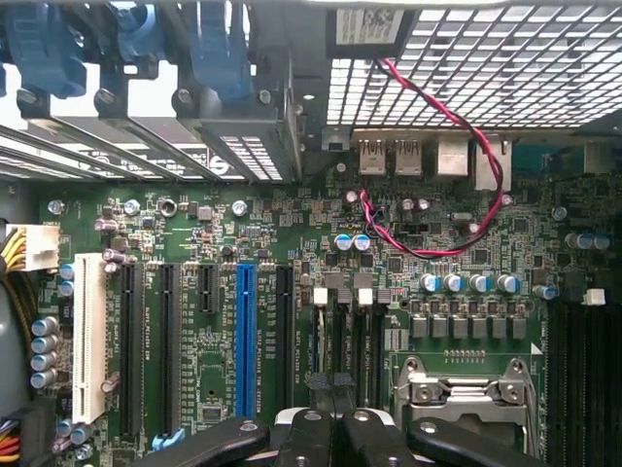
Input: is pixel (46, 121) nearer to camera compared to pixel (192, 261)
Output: yes
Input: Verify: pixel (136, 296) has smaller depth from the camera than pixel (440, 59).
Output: no
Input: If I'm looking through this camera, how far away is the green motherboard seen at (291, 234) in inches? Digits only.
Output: 8.1
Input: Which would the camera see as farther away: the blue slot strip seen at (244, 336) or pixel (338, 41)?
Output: blue slot strip seen at (244, 336)
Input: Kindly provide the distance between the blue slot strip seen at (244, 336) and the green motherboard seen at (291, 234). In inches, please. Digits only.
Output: 2.3
